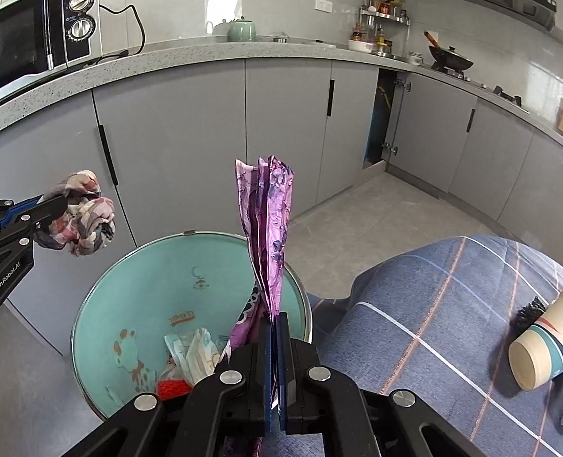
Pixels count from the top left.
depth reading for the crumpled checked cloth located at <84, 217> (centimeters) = 17.3
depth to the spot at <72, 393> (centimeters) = 55.2
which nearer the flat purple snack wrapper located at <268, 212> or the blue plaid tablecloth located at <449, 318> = flat purple snack wrapper
